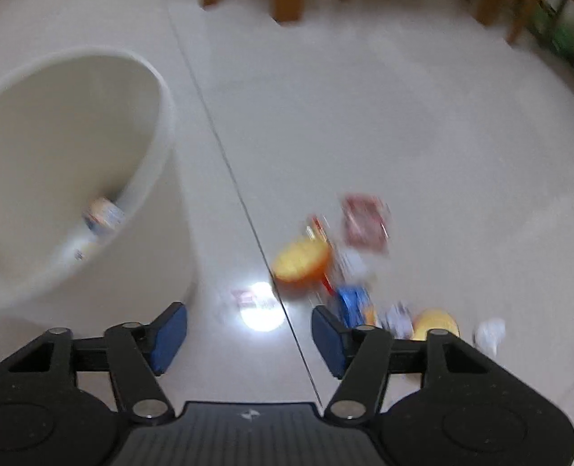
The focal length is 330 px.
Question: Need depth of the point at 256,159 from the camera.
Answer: 20.3 in

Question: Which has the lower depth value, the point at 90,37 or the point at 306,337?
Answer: The point at 306,337

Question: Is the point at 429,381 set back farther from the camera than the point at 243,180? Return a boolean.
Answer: False

